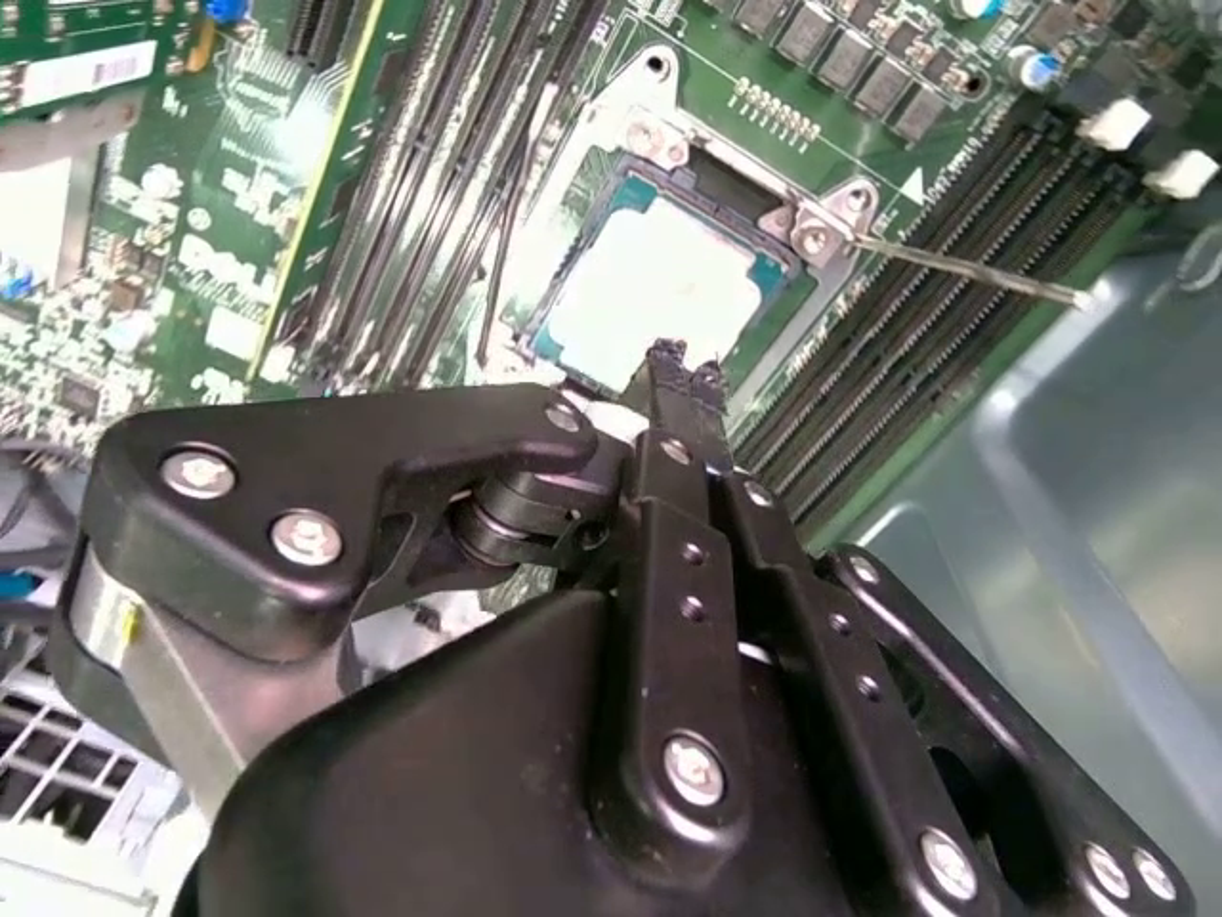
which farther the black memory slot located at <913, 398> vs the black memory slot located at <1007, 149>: The black memory slot located at <913, 398>.
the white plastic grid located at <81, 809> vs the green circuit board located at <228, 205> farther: The white plastic grid.
